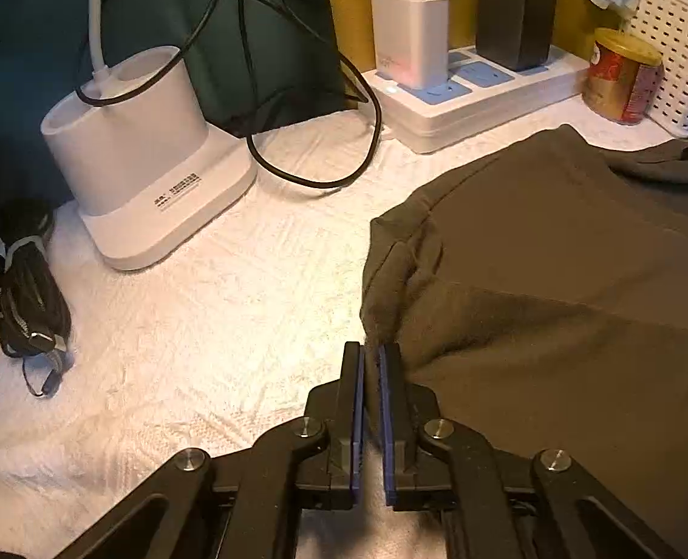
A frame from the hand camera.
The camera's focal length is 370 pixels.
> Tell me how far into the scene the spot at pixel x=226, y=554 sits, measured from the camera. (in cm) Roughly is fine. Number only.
5
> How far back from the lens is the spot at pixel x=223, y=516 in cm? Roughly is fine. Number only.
7
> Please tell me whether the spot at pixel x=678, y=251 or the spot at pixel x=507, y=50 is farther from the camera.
spot at pixel x=507, y=50
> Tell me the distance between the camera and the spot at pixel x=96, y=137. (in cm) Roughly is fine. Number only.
15
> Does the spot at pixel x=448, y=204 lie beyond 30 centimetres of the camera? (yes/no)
no
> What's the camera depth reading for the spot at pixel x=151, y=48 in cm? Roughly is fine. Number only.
16
